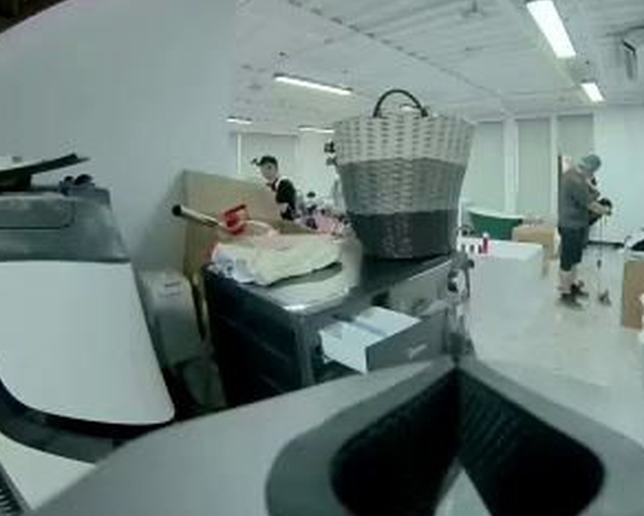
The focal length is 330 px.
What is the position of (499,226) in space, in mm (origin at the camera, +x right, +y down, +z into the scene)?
(2628, -425, 4503)

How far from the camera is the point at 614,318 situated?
2260 mm

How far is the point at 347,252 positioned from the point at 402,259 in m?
0.202

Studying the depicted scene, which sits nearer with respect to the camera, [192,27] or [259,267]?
[259,267]

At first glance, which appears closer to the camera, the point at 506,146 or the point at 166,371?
the point at 166,371

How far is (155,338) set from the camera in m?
1.565

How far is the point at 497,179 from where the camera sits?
4369 mm

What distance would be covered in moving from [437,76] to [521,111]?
1.481 metres

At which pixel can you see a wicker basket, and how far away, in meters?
(402, 179), 0.860 meters

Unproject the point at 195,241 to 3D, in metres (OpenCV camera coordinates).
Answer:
(-0.607, -0.067, 1.672)

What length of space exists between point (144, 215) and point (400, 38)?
9.661ft

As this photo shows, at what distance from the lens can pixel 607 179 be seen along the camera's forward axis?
134.35 inches

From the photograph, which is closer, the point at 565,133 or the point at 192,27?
the point at 192,27

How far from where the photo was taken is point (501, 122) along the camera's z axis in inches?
162.69

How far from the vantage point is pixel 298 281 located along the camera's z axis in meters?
0.820

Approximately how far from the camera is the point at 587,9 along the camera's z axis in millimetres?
1676

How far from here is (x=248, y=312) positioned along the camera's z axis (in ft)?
2.559

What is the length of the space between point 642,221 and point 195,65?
5.378 m
